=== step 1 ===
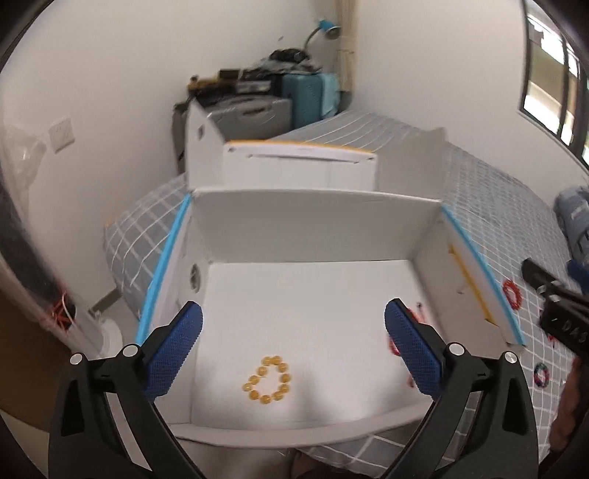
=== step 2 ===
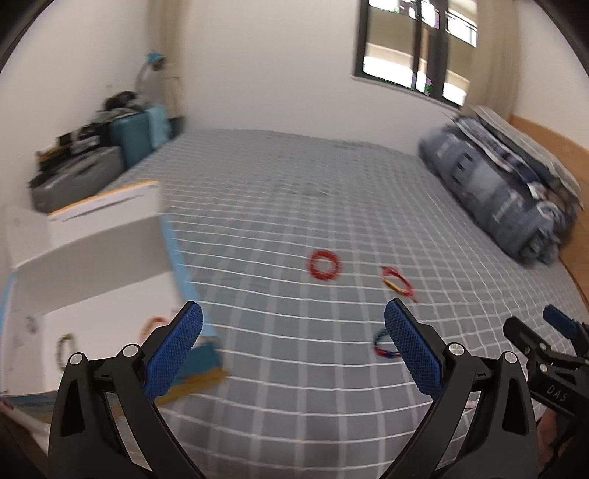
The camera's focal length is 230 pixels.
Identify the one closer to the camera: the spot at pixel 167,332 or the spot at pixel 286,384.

spot at pixel 167,332

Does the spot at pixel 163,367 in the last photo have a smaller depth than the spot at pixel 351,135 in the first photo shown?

yes

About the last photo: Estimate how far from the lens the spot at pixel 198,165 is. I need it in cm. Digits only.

83.1

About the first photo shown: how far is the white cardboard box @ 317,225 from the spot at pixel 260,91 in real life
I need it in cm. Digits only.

78.2

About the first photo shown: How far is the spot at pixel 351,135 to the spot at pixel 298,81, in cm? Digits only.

33.1

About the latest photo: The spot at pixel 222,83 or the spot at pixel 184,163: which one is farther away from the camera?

spot at pixel 222,83

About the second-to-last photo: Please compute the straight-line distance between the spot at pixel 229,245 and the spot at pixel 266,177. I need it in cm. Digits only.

21.6

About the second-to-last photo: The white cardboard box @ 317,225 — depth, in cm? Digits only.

28.2

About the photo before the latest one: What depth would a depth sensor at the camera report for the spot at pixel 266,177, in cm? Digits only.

45.5

